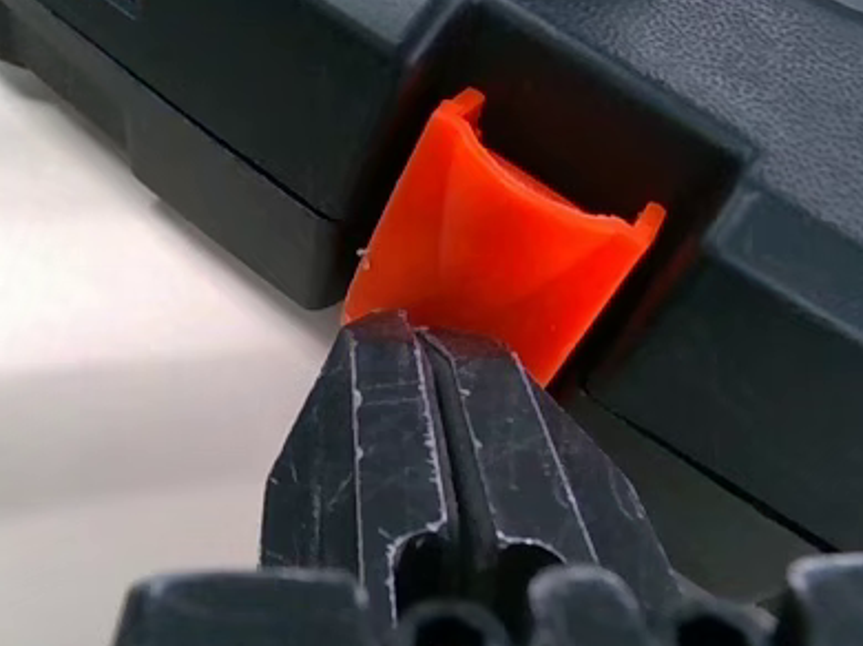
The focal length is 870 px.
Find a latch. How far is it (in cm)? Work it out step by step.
Pixel: (505, 248)
Endpoints: (391, 194), (594, 321)
Apparent size = sqrt((594 - 391)**2 + (321 - 194)**2) = 239 px
Physical size ~ 2.5 cm
Depth = focal length * physical size / apparent size = 870 * 2.5 / 239 = 9.1 cm
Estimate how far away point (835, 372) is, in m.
0.08
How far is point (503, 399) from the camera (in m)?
0.08
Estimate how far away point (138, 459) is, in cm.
11.5
